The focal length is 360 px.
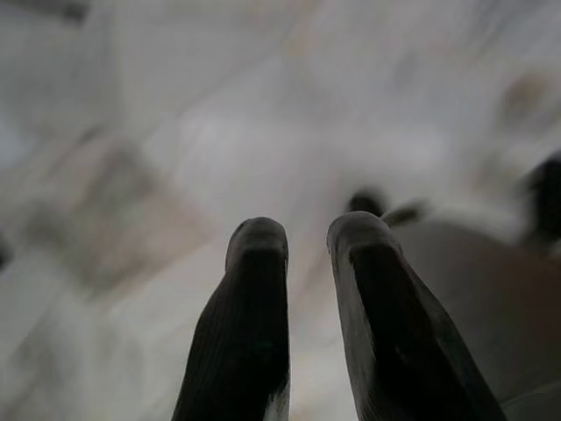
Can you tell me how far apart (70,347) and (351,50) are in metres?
0.855

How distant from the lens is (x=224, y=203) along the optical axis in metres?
0.638

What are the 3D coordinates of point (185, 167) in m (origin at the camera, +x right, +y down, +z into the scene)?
(-0.178, -0.078, 0.644)

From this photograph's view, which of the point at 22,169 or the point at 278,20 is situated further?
the point at 22,169

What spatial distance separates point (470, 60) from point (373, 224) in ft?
1.966

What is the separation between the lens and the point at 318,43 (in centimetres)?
58.6

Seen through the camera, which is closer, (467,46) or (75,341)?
(467,46)

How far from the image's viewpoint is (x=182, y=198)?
65.6cm

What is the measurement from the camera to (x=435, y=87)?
57.4 centimetres

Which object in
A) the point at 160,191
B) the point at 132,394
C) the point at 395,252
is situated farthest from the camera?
the point at 132,394

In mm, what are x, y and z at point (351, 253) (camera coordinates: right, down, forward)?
(14, 9, 74)

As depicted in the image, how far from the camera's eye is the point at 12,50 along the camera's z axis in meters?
0.791

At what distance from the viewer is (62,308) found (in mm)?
793

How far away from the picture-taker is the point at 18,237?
79.8 cm

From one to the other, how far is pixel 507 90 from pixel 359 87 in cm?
23.2

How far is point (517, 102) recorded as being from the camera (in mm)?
562

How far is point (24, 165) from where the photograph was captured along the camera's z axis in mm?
787

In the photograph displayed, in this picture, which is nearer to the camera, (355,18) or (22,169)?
(355,18)

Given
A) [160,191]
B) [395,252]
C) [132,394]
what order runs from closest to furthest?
1. [395,252]
2. [160,191]
3. [132,394]

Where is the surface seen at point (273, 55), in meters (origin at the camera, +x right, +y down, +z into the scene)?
(-0.018, -0.262, 0.599)

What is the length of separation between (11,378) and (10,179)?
472mm

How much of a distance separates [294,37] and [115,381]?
0.805 meters

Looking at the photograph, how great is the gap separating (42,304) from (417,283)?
954 millimetres
